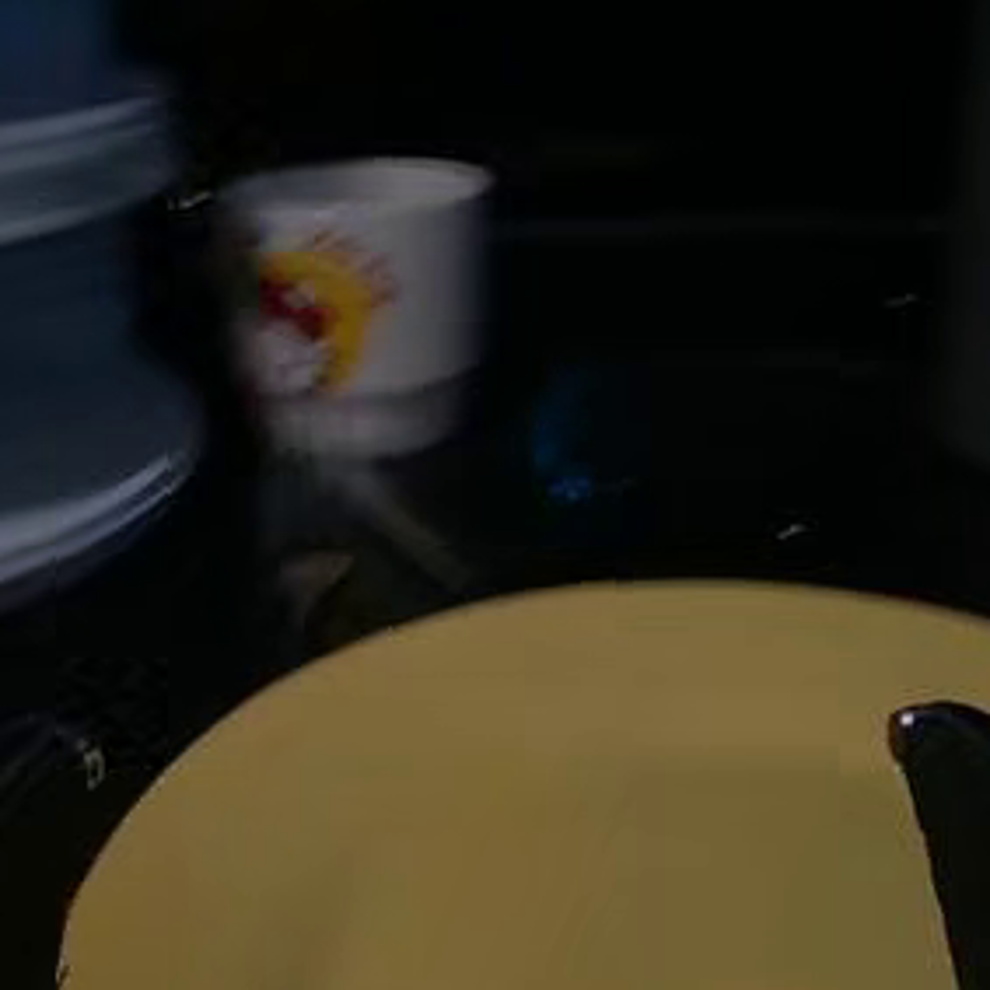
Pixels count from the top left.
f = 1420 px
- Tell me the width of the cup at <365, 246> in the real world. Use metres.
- around 0.069 metres
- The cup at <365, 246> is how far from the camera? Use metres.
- around 0.405 metres
